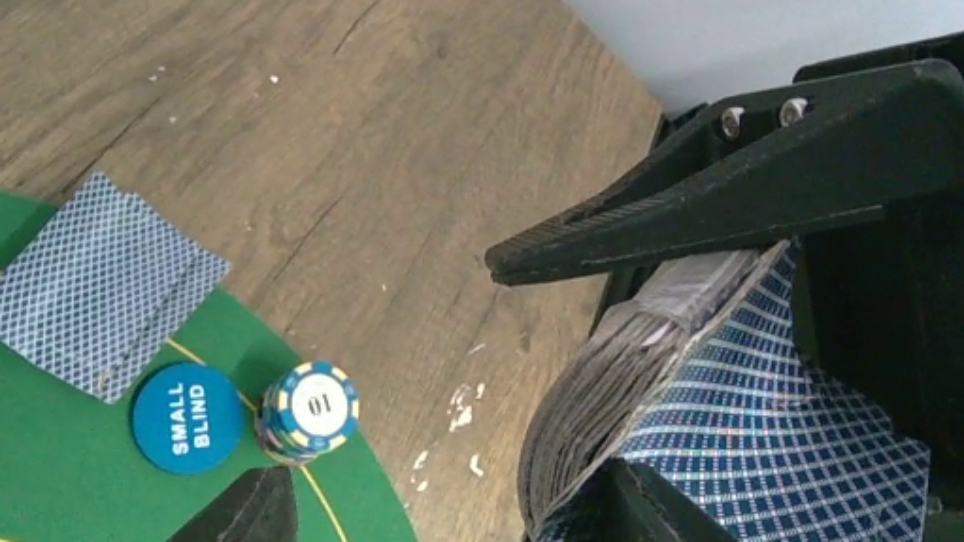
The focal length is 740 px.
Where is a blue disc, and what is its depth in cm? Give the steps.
Position in the image: (185, 420)
Edge pixels: (132, 418), (242, 418)
Size in the image = 242 − 132 = 110 px
Real size ≈ 4.8 cm
Depth = focal length × real size ÷ size in the image = 740 × 4.8 ÷ 110 = 32.3 cm
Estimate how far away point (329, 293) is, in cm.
40.0
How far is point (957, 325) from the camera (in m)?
0.128
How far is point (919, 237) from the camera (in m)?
0.133
